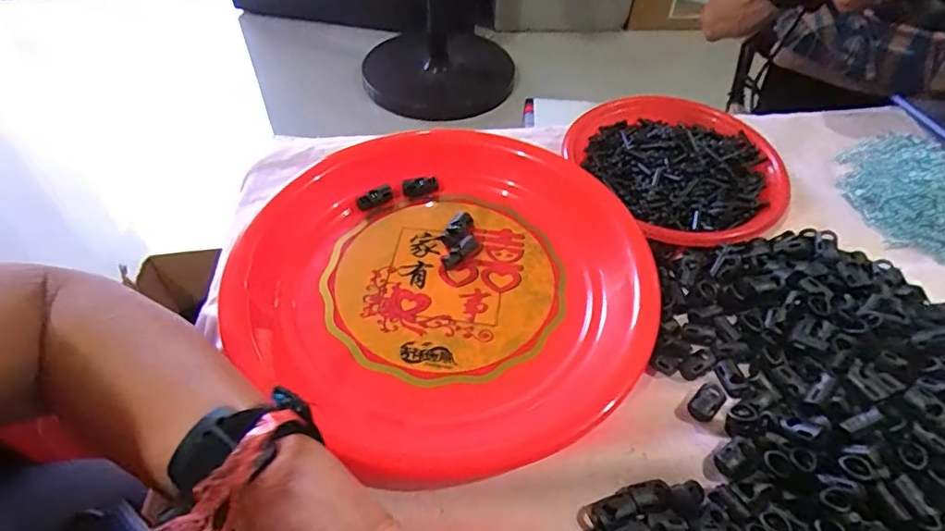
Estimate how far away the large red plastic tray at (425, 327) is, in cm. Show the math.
Edges: (215, 308), (660, 308)
Physical span ≈ 28.8 cm
Span in pixels = 660 − 215 = 445 px
Focal length ≈ 530 px
Depth = focal length × physical span ÷ span in pixels = 530 × 28.8 ÷ 445 = 34.3 cm
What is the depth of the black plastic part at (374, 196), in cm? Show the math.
Edges: (357, 206), (392, 190)
Physical span ≈ 2.9 cm
Span in pixels = √((392 − 357)² + (206 − 190)²) = 38 px
Depth = focal length × physical span ÷ span in pixels = 530 × 2.9 ÷ 38 = 40.4 cm
